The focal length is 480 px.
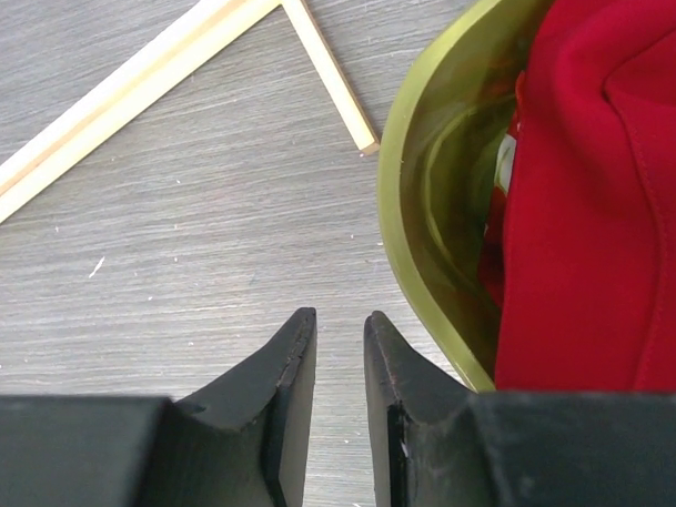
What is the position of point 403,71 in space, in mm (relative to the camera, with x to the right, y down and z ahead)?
(45, -124, 329)

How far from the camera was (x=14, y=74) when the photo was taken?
1.450ft

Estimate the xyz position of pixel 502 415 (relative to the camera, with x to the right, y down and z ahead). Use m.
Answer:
(0.011, 0.011, 0.033)

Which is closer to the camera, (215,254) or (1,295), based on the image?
(215,254)

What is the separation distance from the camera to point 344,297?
1.149 feet

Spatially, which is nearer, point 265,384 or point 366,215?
point 265,384

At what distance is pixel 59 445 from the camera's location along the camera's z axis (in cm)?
3.2

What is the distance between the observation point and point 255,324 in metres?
0.375

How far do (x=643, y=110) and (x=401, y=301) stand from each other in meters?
0.227

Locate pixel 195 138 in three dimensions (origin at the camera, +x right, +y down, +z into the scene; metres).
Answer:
(-0.112, -0.091, 0.384)

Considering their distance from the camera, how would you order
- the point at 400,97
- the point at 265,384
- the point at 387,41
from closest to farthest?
the point at 265,384 → the point at 400,97 → the point at 387,41

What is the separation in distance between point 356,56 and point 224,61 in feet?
0.348

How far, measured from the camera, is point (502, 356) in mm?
136

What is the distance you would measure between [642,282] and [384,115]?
24.4cm

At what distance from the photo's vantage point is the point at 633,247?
0.122 meters

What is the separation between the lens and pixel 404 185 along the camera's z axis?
0.558 feet

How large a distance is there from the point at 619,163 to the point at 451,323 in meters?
0.071

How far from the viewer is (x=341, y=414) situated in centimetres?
35.6

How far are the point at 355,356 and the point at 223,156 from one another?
0.602 feet

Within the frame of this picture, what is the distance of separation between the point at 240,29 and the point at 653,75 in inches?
11.83

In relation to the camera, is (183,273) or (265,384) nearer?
(265,384)

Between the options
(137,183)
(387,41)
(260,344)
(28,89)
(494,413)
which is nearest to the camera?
(494,413)

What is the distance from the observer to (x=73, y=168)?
42.5 centimetres
